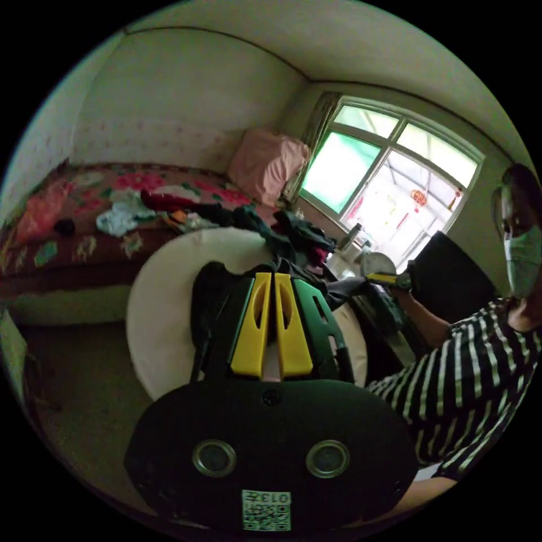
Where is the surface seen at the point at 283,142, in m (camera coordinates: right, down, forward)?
(0.112, -1.539, 1.472)

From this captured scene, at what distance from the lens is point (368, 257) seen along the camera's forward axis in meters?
1.14

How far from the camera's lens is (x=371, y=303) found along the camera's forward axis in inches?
32.80

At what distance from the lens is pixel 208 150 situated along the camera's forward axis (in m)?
1.78

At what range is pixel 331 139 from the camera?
62.92 inches

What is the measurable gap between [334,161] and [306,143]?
0.45 m

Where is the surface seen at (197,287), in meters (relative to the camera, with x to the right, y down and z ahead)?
(-0.256, 0.040, 0.499)

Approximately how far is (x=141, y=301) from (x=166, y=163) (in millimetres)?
2315

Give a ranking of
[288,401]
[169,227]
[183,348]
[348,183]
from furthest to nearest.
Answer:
[348,183] → [169,227] → [183,348] → [288,401]

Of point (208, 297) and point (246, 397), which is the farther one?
point (208, 297)

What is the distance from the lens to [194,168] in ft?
6.19

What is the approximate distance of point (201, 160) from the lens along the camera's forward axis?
184.4 cm

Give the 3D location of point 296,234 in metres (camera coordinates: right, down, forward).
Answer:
(0.107, -0.187, 0.717)

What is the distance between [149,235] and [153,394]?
2.315 ft

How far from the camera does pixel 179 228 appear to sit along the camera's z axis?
2.347ft

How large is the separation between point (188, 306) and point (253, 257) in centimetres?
42.2

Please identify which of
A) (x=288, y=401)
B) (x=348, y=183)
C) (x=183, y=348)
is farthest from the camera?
(x=348, y=183)

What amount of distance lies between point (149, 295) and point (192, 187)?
4.594ft

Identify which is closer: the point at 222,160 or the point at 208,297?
the point at 208,297

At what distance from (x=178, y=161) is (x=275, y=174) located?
143.7cm

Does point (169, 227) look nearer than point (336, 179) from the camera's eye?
Yes

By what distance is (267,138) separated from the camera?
1.56m

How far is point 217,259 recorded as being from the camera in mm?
665
